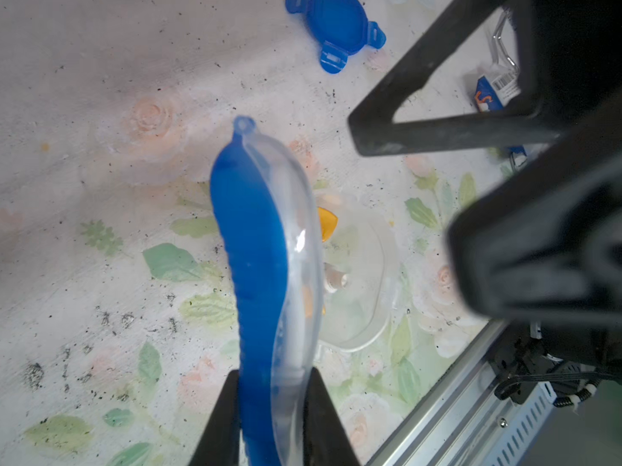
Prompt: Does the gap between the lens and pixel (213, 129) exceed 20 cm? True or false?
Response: true

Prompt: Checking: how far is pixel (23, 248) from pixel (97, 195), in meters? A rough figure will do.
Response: 0.06 m

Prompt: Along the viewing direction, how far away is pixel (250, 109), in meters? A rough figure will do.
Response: 0.29 m

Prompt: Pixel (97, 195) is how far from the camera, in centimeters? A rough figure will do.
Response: 22 cm

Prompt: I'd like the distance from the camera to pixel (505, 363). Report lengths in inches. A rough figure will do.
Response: 15 in

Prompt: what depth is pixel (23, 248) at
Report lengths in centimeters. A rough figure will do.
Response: 20 cm

